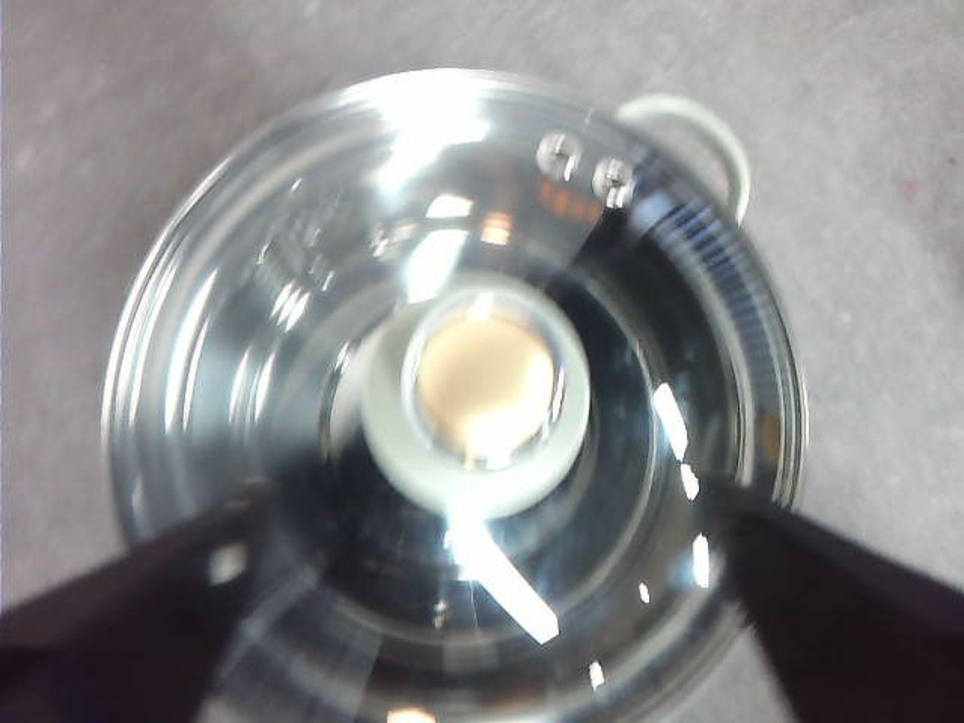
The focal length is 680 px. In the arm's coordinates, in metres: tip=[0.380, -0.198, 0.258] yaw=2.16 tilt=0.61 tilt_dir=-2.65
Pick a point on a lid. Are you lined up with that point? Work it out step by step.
Lid: pixel (273, 302)
Going straight down, the gripper lands at: (477, 513)
Gap right in the image ~ -0.083 m
Gap up in the image ~ 0.089 m
Image right, in the arm's axes = (cos(yaw), sin(yaw)) = (cos(2.16), sin(2.16)) = (-0.556, 0.831)
Image up, in the arm's axes = (-sin(yaw), cos(yaw)) = (-0.831, -0.556)
Move = gap right * image right + gap up * image up = -0.083 * (-0.556, 0.831) + 0.089 * (-0.831, -0.556) = (-0.028, -0.118) m
New position = tip + move = (0.380, -0.198) + (-0.028, -0.118) = (0.352, -0.316) m
Length of the move = sqrt((-0.028)**2 + (-0.118)**2) = 0.121 m
Lined up (within 0.02 m)? 0.121 >= 0.02, so no
